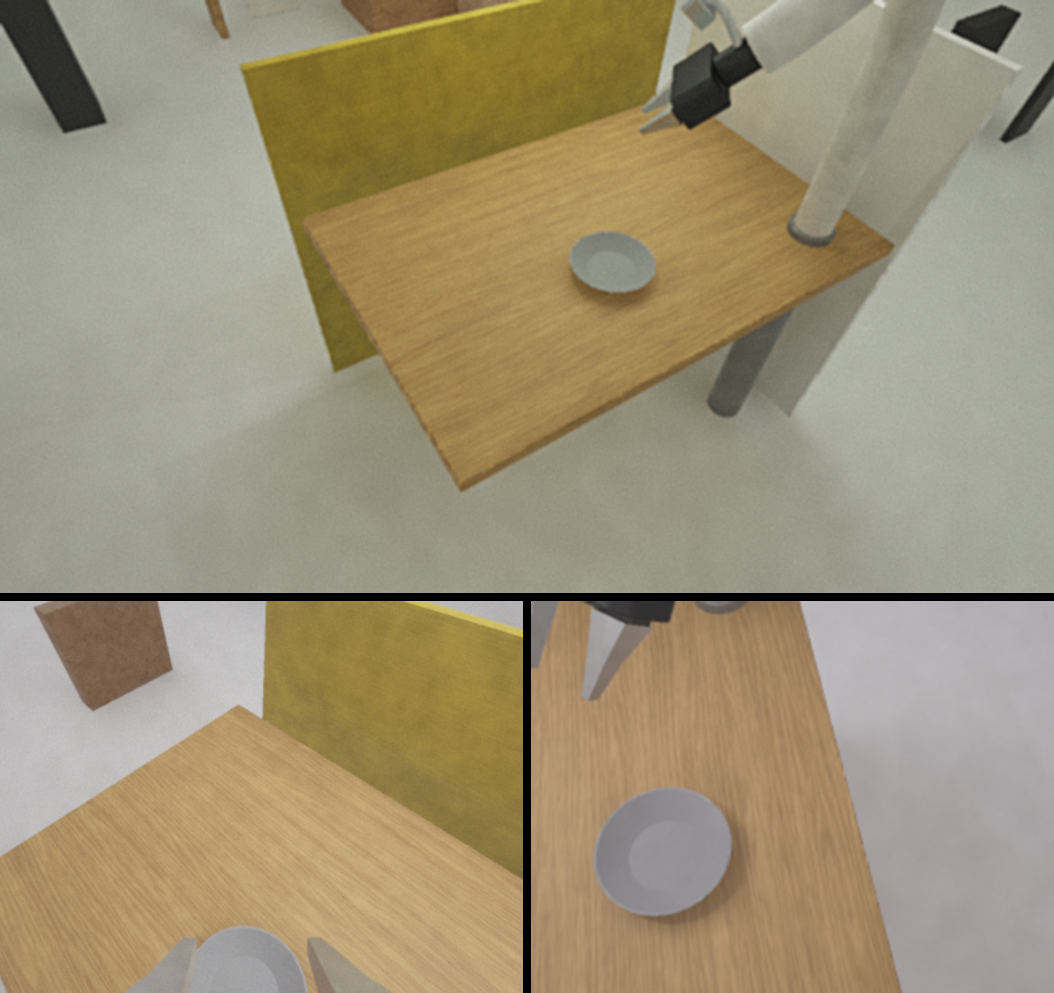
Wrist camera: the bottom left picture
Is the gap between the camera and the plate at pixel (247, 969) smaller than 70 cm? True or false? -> true
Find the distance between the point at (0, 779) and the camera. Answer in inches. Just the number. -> 54.9
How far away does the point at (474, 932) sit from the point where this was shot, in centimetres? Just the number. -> 46.1
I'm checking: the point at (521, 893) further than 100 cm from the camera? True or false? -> false
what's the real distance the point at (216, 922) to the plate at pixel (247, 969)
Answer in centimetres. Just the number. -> 7.6
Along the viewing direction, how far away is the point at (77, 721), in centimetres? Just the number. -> 165.3
